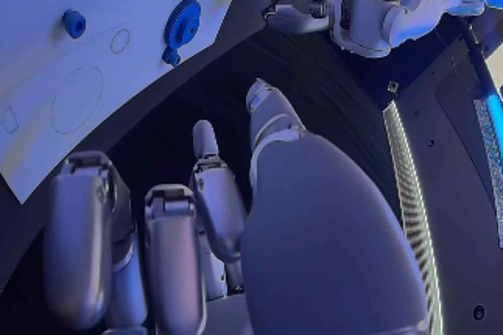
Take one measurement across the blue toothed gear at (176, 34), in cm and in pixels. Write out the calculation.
Actual size ≈ 7.6 cm
Edges: (164, 60), (194, 0)
Size in the image = √((194 − 164)² + (60 − 0)²) = 67 px
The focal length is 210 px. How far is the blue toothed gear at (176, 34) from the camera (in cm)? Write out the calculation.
Distance = focal length × actual size / size in the image = 210 × 7.6 / 67 = 23.8 cm
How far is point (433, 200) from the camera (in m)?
1.816
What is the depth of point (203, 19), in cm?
29.9
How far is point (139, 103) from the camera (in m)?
0.293
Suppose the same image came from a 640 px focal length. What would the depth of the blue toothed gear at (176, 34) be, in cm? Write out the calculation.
Distance = focal length × actual size / size in the image = 640 × 7.6 / 67 = 72.6 cm
